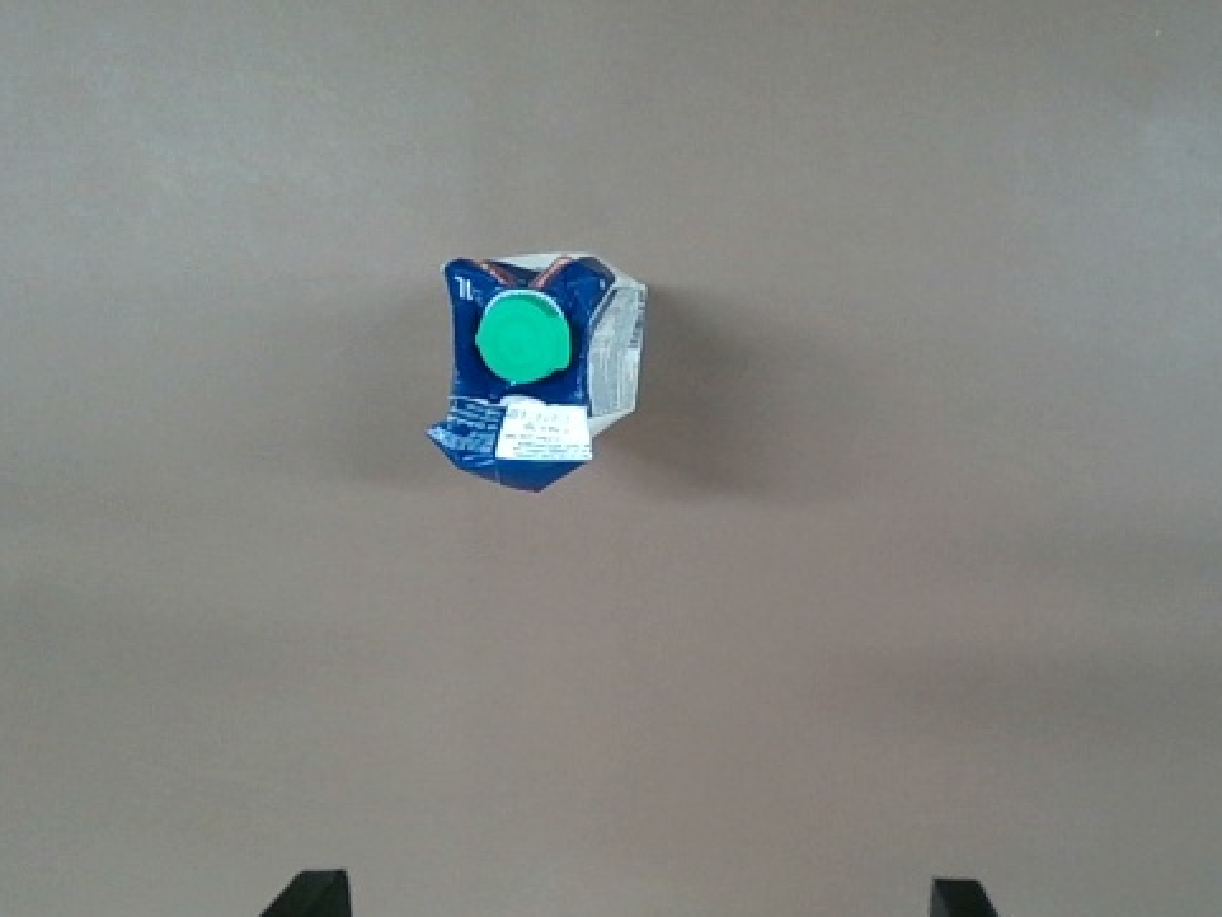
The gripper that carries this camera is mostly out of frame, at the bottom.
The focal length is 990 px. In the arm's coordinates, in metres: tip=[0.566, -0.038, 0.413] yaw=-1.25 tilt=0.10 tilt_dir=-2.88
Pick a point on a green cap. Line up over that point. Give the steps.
Green cap: at (524, 339)
Spot straight below the gripper: (693, 495)
Error right in the picture ≈ -0.056 m
Error up in the picture ≈ 0.090 m
Picture right, in the arm's axes = (cos(yaw), sin(yaw)) = (cos(-1.25), sin(-1.25)) = (0.315, -0.949)
Picture up, in the arm's axes = (-sin(yaw), cos(yaw)) = (0.949, 0.315)
Move = error right × picture right + error up × picture up = -0.056 × (0.315, -0.949) + 0.090 × (0.949, 0.315) = (0.068, 0.081) m
Goal = tip + move = (0.566, -0.038) + (0.068, 0.081) = (0.634, 0.043) m
Distance to move = √(0.068² + 0.081²) = 0.106 m
Lined up to begin with (within 0.02 m)? 0.106 ≥ 0.02, so no
